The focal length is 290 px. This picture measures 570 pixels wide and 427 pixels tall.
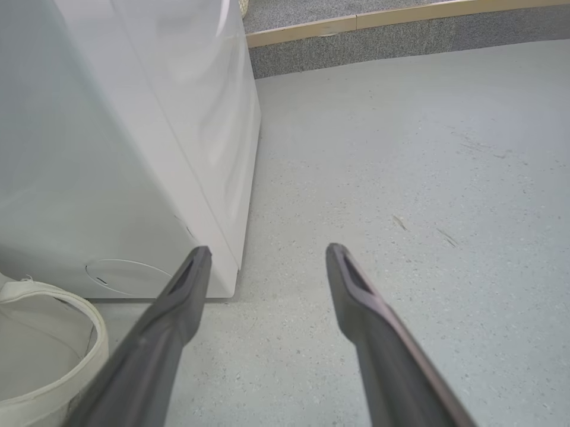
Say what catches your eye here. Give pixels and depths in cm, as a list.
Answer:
- machine (98, 177): 20.5 cm

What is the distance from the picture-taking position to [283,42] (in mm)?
721

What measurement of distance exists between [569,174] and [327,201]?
390 millimetres

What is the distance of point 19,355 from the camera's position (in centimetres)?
25.5

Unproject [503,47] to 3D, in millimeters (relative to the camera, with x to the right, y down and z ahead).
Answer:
(554, -420, 744)

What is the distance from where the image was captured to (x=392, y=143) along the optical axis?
1.899 ft

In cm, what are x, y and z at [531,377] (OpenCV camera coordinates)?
(26.3, 17.5, 31.4)

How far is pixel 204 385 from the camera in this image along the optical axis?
13.50 inches

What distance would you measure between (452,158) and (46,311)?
63.5 centimetres

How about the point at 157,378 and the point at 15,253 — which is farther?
the point at 15,253

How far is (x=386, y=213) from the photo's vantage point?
476mm

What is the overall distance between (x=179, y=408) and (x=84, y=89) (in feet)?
1.130

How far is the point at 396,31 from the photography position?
2.338ft

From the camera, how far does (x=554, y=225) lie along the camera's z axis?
1.393ft

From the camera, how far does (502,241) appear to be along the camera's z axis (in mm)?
420

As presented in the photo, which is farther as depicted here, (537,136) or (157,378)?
(537,136)

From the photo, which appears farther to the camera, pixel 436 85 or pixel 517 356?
pixel 436 85

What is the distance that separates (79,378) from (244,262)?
262 millimetres
